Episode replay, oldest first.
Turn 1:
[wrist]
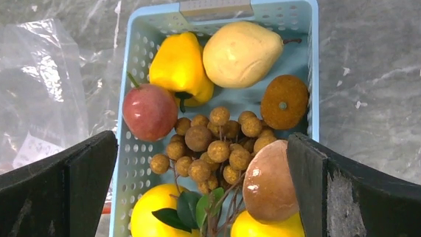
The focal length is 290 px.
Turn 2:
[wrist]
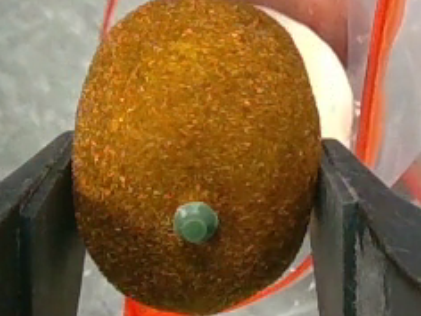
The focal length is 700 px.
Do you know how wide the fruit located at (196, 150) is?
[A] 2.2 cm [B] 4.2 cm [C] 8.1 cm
B
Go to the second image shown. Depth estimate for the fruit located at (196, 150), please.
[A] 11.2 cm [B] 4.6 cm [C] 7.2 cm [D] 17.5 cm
A
